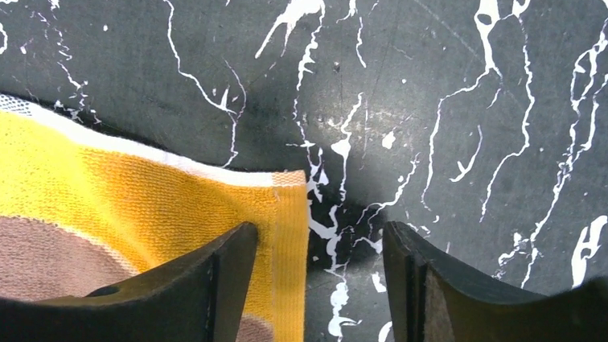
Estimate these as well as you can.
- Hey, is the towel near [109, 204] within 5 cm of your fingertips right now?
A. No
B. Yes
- A
